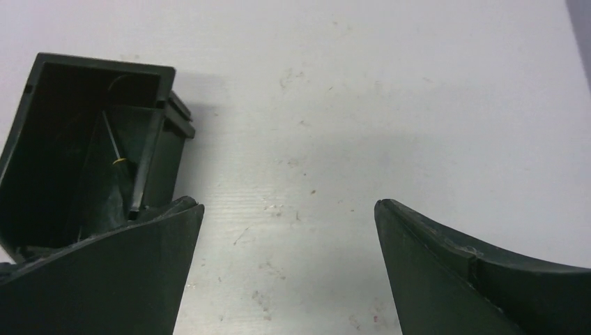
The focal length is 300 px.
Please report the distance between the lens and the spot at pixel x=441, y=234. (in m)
Around 0.095 meters
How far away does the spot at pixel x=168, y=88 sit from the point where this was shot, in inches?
Around 9.6 inches
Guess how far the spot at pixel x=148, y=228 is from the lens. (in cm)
Around 9.9 centimeters
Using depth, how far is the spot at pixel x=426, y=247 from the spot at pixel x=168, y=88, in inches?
Around 8.9 inches
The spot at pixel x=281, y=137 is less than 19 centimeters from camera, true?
No
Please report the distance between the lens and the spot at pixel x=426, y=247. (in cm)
Around 9.5 centimeters
